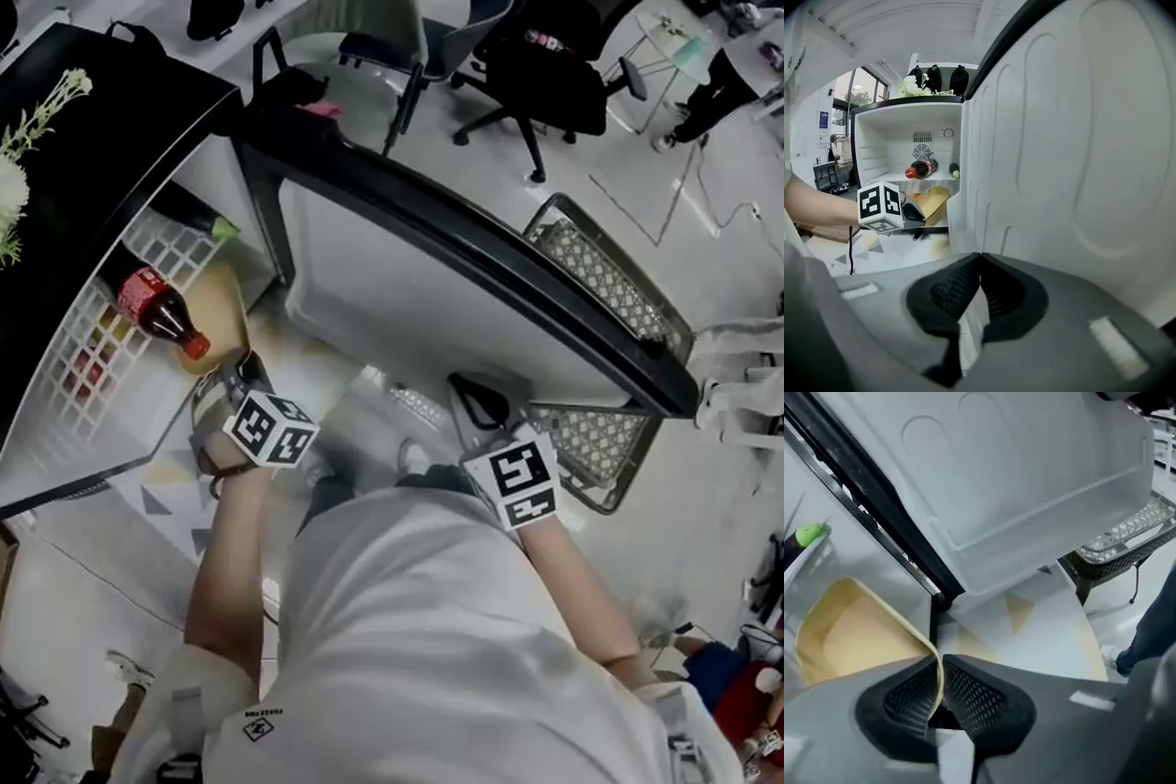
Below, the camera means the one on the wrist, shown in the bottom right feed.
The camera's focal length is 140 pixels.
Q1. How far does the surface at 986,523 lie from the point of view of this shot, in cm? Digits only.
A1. 16.9

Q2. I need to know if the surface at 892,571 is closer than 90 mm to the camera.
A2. nope

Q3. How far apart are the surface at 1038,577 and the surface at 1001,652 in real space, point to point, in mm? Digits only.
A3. 134

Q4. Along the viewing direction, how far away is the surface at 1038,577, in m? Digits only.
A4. 0.249

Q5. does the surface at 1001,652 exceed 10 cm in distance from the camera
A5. yep

